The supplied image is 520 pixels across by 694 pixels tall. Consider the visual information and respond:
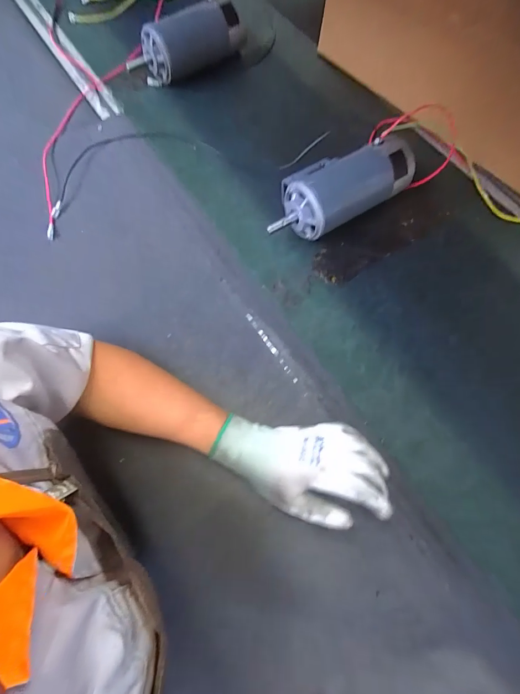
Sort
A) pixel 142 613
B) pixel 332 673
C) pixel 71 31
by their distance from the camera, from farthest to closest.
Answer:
pixel 71 31 > pixel 332 673 > pixel 142 613

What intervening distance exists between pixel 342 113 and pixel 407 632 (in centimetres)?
73.8

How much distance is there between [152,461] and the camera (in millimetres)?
393

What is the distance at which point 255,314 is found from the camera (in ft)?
1.520

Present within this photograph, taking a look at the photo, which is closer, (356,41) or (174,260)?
(174,260)

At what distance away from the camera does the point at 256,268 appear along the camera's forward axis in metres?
0.488

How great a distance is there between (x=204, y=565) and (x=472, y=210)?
625 millimetres

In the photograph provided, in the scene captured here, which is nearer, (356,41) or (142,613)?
(142,613)

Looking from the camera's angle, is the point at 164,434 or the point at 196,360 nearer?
the point at 164,434

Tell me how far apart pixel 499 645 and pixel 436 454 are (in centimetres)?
17.9

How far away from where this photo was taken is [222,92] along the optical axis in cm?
63.1

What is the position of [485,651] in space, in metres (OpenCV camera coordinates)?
(0.218, 0.293, 0.332)

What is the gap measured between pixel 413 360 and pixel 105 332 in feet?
1.315

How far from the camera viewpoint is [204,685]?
31.3 centimetres

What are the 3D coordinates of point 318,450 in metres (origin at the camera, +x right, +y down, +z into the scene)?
(0.058, 0.103, 0.344)

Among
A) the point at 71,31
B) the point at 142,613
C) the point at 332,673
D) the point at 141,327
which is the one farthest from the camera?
the point at 71,31

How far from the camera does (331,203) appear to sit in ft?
1.606

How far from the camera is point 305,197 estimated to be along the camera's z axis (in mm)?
452

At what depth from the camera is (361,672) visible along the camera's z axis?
329 millimetres

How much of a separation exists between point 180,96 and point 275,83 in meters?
0.177

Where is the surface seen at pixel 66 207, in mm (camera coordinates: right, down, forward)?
(-290, -208, 515)

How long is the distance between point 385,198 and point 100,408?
0.480m

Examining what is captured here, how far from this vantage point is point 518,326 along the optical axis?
1.562 ft
